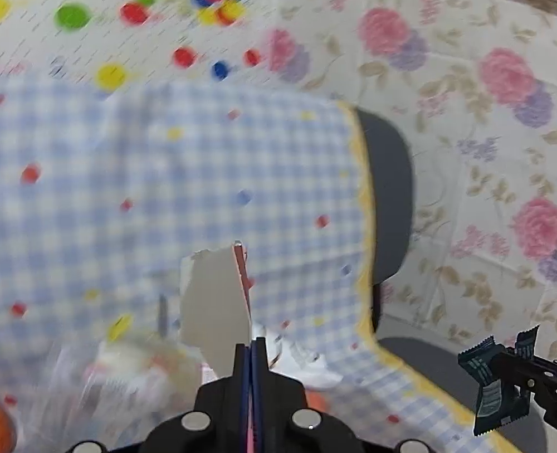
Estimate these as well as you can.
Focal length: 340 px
the camera and the spot at (357,128) less than 20 centimeters apart? Yes or no?
No.
what depth is the spot at (421,4) at
Give it in centimeters.
53.5 centimeters.
Which is farther from the spot the photo was taken from, the spot at (345,235) or the spot at (511,446)?
The spot at (345,235).
depth from camera for the spot at (421,191)
Give it in centimeters.
62.0 centimeters.
What depth would a depth sensor at the camera report for the spot at (513,407) in centimeters?
18.0 centimeters.
Is the spot at (32,67) less than 21 centimeters out from the lens? Yes or no?
No.
